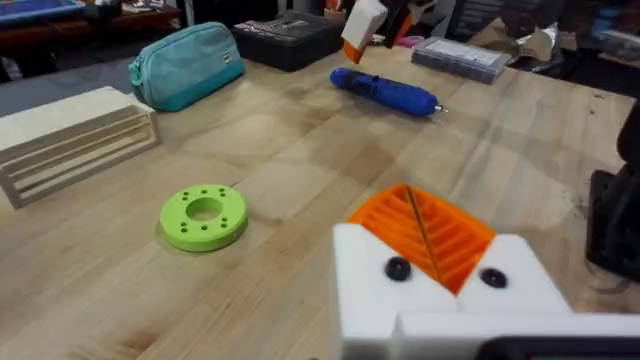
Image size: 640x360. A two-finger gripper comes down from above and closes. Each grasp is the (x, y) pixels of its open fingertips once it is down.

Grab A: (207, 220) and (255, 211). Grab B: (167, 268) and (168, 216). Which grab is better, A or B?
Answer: A

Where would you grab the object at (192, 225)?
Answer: [[203, 216], [206, 268]]

